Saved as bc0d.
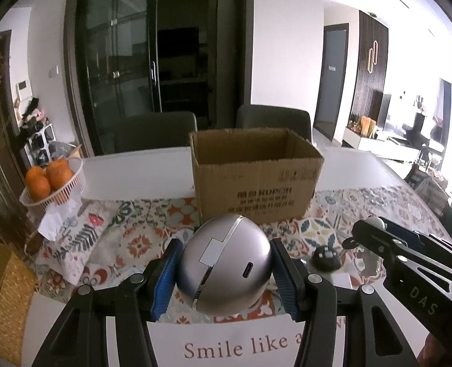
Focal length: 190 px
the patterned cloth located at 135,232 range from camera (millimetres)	359
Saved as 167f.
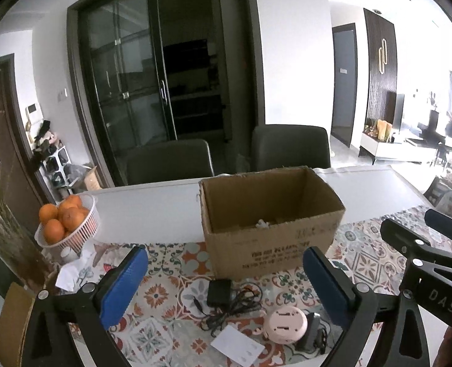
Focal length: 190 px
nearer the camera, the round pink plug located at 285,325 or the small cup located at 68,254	round pink plug
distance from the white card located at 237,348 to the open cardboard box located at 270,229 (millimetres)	201
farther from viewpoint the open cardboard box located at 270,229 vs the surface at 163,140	surface at 163,140
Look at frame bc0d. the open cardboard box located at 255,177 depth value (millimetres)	300
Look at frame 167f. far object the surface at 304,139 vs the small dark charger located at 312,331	surface at 304,139
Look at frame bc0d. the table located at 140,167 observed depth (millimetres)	573
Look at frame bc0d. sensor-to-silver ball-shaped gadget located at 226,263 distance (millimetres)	88
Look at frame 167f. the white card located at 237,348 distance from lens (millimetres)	210
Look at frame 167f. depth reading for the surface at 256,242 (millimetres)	268
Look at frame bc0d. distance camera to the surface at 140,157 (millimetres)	636
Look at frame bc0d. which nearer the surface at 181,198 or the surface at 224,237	surface at 224,237
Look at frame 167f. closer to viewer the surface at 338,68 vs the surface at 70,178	surface at 70,178
